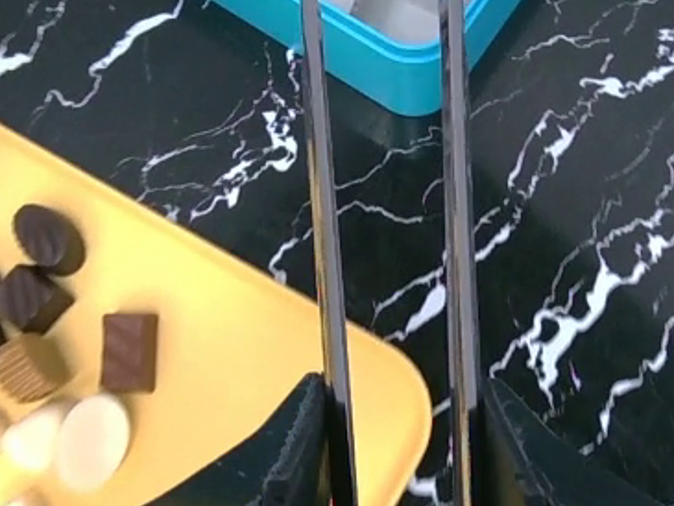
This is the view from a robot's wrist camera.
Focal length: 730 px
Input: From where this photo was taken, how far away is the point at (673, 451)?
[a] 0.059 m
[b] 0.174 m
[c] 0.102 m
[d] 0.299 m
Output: d
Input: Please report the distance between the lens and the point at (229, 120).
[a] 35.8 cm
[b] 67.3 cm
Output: a
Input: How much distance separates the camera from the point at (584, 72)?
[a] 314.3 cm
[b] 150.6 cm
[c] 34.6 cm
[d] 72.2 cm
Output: c
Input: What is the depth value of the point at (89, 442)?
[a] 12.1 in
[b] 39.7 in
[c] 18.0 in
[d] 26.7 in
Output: a
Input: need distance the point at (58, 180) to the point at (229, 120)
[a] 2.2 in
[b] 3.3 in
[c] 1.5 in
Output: b
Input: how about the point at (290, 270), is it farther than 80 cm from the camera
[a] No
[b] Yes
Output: a
